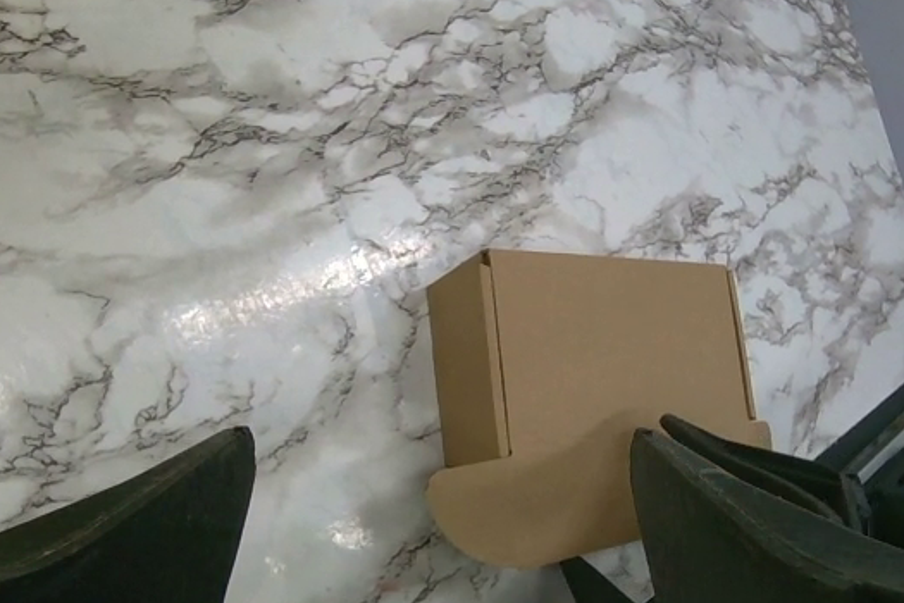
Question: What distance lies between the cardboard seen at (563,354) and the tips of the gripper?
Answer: about 17.6cm

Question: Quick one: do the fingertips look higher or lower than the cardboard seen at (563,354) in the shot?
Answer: lower

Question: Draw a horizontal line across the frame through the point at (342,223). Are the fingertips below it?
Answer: yes

